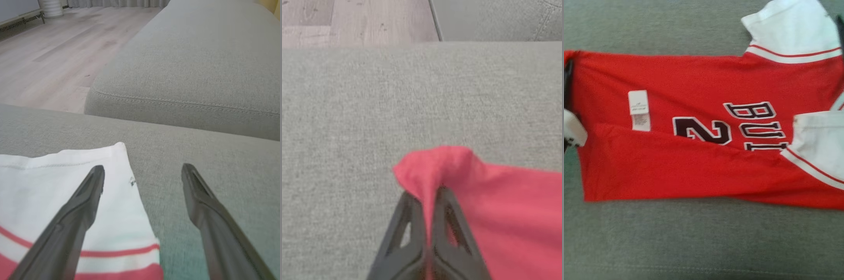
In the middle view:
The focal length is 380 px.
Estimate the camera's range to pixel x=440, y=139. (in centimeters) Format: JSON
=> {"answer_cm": 19}
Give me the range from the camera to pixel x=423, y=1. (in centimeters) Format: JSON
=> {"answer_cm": 120}
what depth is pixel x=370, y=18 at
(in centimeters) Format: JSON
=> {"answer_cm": 111}
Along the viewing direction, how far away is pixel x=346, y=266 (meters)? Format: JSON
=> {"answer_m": 0.14}
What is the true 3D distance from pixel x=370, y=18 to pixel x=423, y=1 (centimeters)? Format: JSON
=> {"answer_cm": 20}
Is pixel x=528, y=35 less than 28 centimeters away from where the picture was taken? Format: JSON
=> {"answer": false}
